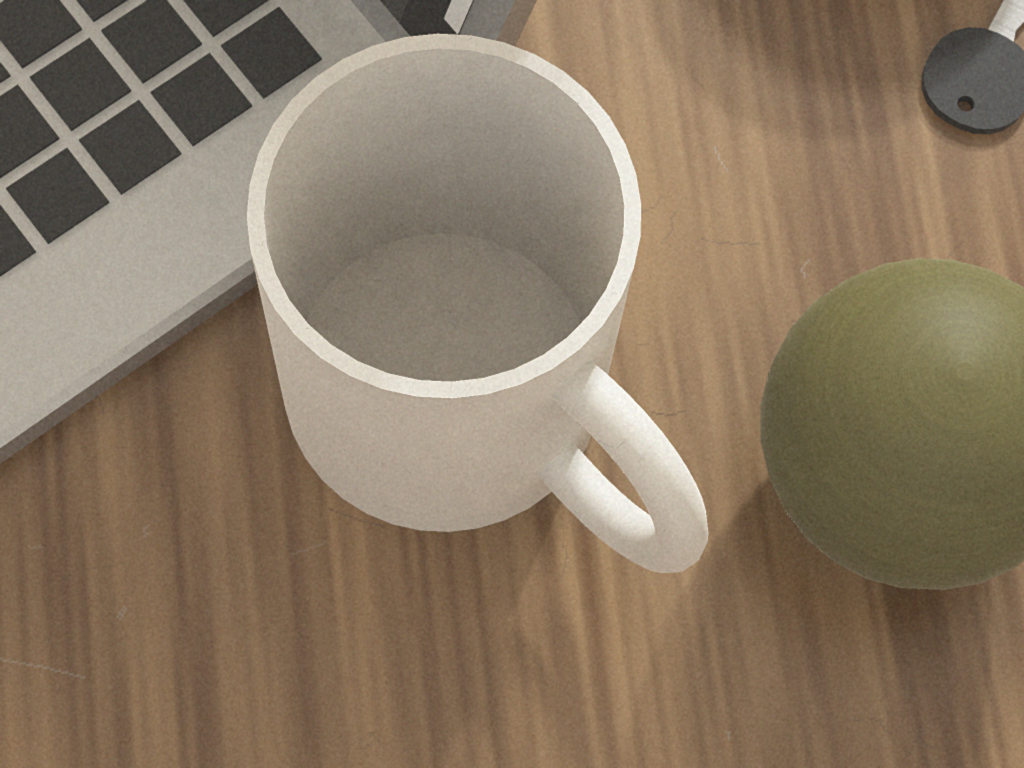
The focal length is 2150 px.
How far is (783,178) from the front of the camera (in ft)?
1.59

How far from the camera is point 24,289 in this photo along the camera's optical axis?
0.46 metres

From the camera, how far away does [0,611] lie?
0.45m

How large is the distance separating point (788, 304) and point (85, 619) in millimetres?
167

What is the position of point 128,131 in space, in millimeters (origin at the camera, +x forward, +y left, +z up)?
(470, 84, 55)

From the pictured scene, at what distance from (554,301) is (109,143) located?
0.338ft

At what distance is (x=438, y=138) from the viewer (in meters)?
0.43

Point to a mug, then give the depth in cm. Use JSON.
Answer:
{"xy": [459, 276], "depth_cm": 47.1}

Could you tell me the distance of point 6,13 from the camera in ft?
1.57

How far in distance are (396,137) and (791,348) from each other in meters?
0.09

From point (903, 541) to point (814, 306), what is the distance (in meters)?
0.05

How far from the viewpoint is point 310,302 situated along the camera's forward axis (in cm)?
46.3

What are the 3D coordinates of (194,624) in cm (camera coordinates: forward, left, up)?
(44.9, 6.6, -5.0)

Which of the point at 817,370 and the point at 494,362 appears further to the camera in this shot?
the point at 494,362

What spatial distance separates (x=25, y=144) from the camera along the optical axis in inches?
18.42

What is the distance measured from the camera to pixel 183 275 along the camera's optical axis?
1.511ft

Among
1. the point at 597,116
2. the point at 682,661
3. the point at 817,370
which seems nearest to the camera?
the point at 597,116

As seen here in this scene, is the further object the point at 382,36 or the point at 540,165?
the point at 382,36

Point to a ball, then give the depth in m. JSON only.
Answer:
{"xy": [904, 424], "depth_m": 0.401}
